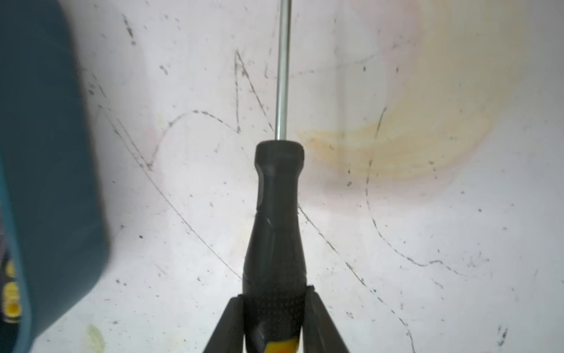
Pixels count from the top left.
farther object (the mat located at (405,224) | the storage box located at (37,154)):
the mat
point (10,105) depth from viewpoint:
101 mm
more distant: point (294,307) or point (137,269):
point (137,269)
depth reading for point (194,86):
156 mm
